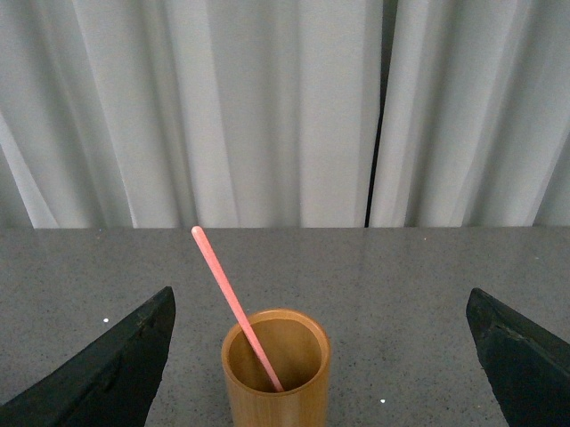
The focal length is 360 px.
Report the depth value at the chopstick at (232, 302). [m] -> That's 0.277 meters.
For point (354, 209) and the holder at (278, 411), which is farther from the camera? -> Point (354, 209) is the farther one.
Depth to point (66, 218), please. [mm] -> Depth: 671 millimeters.
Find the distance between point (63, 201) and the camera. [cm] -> 64.9 centimeters, roughly.
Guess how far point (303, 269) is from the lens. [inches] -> Roughly 22.2 inches.
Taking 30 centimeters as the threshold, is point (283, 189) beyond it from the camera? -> yes
